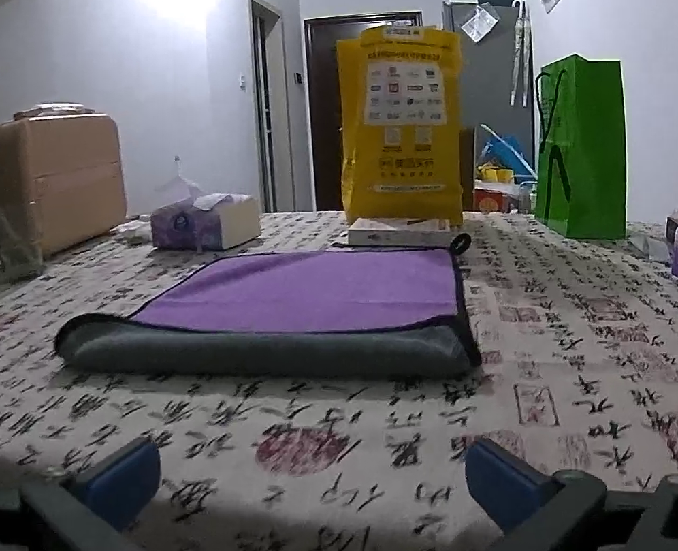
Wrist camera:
Is the surface at 520,239 more distant from the camera than 0.9 metres?
nope
is the surface at 276,151 more distant from the lens than the surface at 499,178
yep
which is deeper the surface at 309,306 or the surface at 525,12
surface at 525,12
What's the range from the camera to the surface at 623,72? Use m. Number only.
1.37
Taking 2 metres as the threshold, is the surface at 632,171 beyond it from the camera?
nope
distance the surface at 499,178 and the surface at 623,72
Use m. Number only.
1.26
